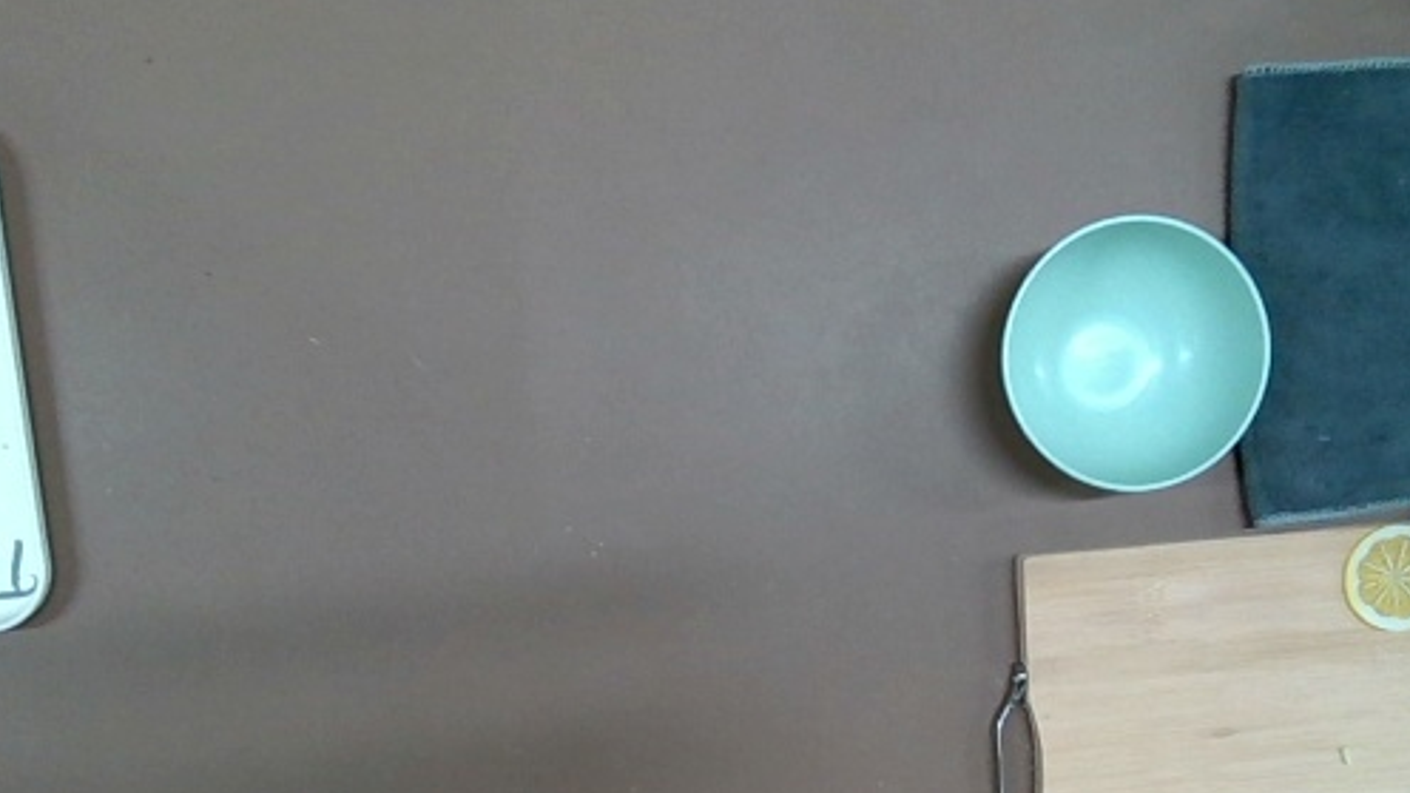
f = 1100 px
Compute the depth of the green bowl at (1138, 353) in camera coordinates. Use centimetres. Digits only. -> 57.3
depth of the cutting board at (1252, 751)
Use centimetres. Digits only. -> 60.2
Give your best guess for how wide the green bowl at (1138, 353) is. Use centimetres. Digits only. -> 12.9
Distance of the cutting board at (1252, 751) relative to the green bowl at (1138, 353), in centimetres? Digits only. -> 22.7
